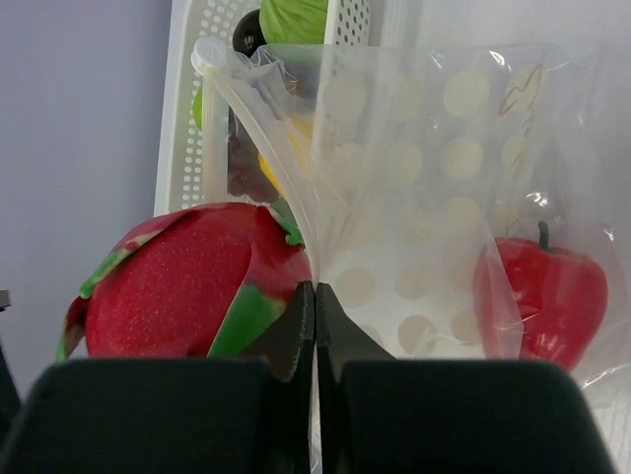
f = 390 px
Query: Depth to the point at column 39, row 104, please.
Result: Around 56.4 cm
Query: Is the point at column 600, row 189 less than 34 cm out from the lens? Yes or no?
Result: Yes
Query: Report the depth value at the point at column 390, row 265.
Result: Around 32.2 cm
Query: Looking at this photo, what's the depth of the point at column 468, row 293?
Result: Around 28.7 cm
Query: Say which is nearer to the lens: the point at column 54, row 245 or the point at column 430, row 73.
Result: The point at column 430, row 73
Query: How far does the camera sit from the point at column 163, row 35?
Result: Around 67.9 cm
